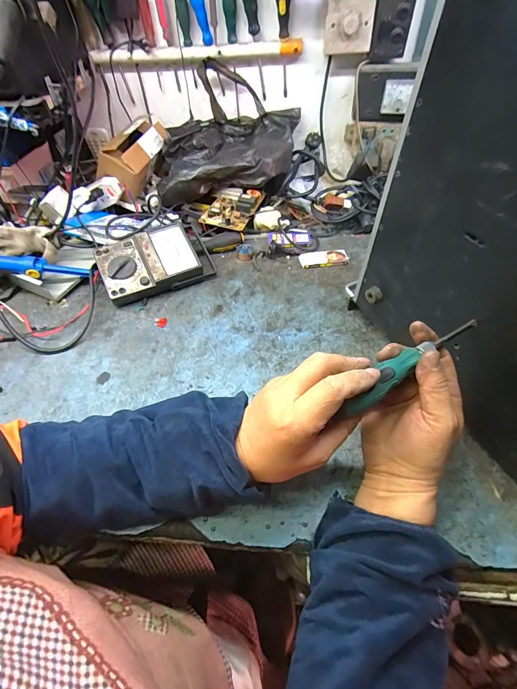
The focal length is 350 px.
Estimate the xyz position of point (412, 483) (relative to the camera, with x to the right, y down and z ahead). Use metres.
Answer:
(0.138, 0.123, 0.319)

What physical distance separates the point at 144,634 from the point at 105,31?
95.0cm

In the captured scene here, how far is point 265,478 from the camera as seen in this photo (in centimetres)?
31.1

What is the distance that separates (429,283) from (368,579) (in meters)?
0.301

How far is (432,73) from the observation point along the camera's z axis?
0.303 metres

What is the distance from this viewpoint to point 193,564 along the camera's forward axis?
1.905 ft

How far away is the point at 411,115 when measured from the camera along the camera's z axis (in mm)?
335

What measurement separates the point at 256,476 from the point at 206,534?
114 mm

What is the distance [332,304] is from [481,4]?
40.6cm

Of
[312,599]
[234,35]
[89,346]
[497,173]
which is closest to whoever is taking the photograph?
[497,173]

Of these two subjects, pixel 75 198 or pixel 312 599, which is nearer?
pixel 312 599

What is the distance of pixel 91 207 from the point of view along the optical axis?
730 mm

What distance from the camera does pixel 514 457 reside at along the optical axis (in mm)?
386

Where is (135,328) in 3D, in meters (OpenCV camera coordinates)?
(-0.207, -0.029, 0.578)

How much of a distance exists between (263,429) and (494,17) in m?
0.363

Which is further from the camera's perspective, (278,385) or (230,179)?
(230,179)

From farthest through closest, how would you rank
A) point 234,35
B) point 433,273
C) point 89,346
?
point 234,35 > point 89,346 > point 433,273

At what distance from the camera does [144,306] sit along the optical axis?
2.001 feet

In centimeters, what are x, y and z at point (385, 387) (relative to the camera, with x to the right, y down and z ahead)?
(10.9, 3.6, 30.0)

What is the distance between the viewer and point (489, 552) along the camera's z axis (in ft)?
1.158

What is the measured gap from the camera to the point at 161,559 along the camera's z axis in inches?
23.02

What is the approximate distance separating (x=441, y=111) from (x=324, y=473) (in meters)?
0.392

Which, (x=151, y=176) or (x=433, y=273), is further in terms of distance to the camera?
(x=151, y=176)
